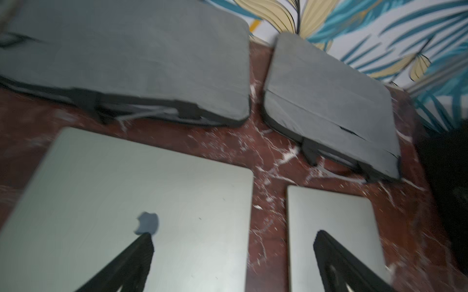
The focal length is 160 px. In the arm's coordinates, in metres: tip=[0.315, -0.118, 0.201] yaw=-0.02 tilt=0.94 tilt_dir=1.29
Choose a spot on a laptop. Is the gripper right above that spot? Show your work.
Laptop: at (101, 179)
Going straight down, the gripper lands at: (196, 230)
Error right in the image: about -0.139 m
Error up in the image: about 0.063 m
Image right, in the arm's axes = (cos(yaw), sin(yaw)) = (cos(-0.02), sin(-0.02)) = (1.000, -0.020)
Image up, in the arm's axes = (-sin(yaw), cos(yaw)) = (0.020, 1.000)
Move = error right * image right + error up * image up = -0.139 * (1.000, -0.020) + 0.063 * (0.020, 1.000) = (-0.138, 0.066) m
Target = tip + move = (0.315, -0.118) + (-0.138, 0.066) = (0.177, -0.052) m
Distance to move = sqrt((-0.138)^2 + 0.066^2) = 0.153 m
Lined up (within 0.02 m)? 0.153 >= 0.02, so no
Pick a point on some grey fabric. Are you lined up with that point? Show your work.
Grey fabric: at (320, 97)
Going straight down, the gripper lands at: (196, 230)
Error right in the image: about 0.277 m
Error up in the image: about 0.274 m
Image right, in the arm's axes = (cos(yaw), sin(yaw)) = (cos(-0.02), sin(-0.02)) = (1.000, -0.020)
Image up, in the arm's axes = (-sin(yaw), cos(yaw)) = (0.020, 1.000)
Move = error right * image right + error up * image up = 0.277 * (1.000, -0.020) + 0.274 * (0.020, 1.000) = (0.282, 0.268) m
Target = tip + move = (0.315, -0.118) + (0.282, 0.268) = (0.597, 0.150) m
Distance to move = sqrt(0.282^2 + 0.268^2) = 0.389 m
Lined up (within 0.02 m)? 0.389 >= 0.02, so no
